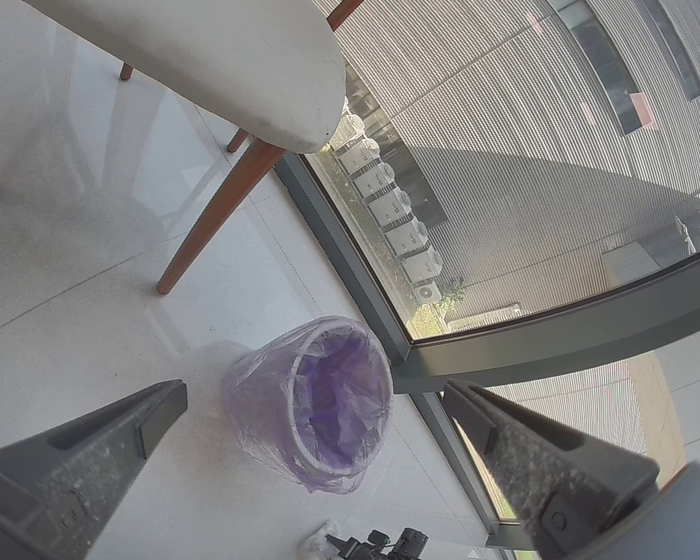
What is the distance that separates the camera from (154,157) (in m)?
0.452

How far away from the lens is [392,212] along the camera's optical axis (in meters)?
0.760

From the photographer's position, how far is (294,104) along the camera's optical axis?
0.529 ft

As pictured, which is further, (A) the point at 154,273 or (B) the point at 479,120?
(B) the point at 479,120

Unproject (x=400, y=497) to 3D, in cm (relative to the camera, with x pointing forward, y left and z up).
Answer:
(76.2, -18.0, -68.6)

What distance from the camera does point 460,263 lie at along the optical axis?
744mm

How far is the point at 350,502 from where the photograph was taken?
618mm

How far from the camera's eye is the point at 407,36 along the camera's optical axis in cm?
50.7

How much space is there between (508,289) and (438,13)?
0.702 meters

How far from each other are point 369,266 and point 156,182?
2.036 feet

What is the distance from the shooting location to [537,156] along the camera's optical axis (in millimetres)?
532

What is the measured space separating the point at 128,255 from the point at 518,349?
33.35 inches

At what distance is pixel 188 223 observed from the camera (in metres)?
0.493

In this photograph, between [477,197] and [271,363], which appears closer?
[271,363]

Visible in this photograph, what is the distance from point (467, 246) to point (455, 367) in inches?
12.46

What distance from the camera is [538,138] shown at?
1.671ft

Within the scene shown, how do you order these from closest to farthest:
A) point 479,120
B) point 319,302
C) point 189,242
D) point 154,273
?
point 189,242
point 154,273
point 479,120
point 319,302

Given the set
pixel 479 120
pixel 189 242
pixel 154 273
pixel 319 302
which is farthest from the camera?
pixel 319 302

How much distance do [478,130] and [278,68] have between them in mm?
569

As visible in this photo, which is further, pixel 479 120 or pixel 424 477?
pixel 424 477

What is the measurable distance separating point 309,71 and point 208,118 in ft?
1.898

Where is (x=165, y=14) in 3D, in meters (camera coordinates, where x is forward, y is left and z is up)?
(0.090, 0.099, 0.151)

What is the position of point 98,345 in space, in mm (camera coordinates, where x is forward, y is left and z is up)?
(317, 384, -115)
